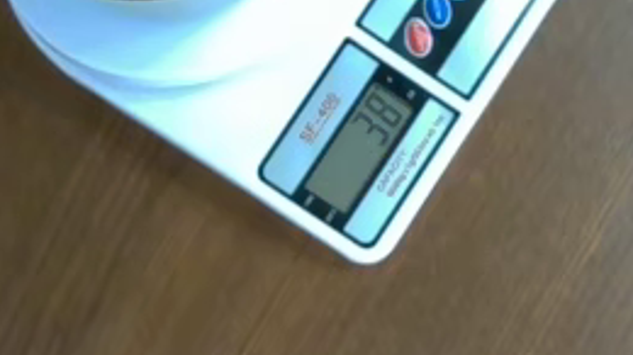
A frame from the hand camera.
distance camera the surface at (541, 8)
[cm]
33.2 cm
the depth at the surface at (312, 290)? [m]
0.329 m
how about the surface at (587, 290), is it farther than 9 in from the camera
yes
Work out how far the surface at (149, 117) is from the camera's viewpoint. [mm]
322 mm
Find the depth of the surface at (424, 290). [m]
0.326 m
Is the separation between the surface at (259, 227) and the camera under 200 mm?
no
